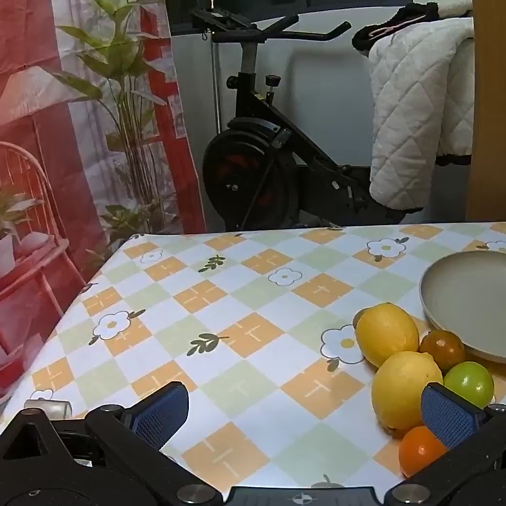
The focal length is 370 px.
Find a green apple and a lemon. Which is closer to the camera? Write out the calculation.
Green apple: pixel (471, 380), depth ≈ 26.4 cm
Lemon: pixel (386, 330), depth ≈ 31.3 cm
Depths: 26.4 < 31.3
Answer: green apple
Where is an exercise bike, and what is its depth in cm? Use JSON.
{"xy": [256, 181], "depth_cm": 133.5}
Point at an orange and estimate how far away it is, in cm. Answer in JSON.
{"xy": [419, 448], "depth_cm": 23.2}
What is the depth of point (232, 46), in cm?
135.2
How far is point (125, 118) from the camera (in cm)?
85.6
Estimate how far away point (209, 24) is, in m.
0.949
